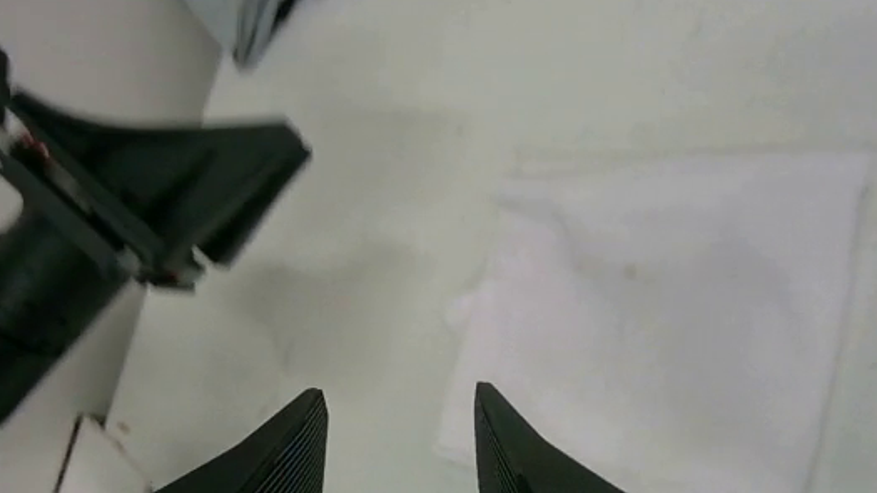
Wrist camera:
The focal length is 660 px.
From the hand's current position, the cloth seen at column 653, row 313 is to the right.
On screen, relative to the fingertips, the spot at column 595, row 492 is lower.
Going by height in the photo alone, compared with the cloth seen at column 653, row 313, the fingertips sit lower.
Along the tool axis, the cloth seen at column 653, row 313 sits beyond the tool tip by 108 millimetres.
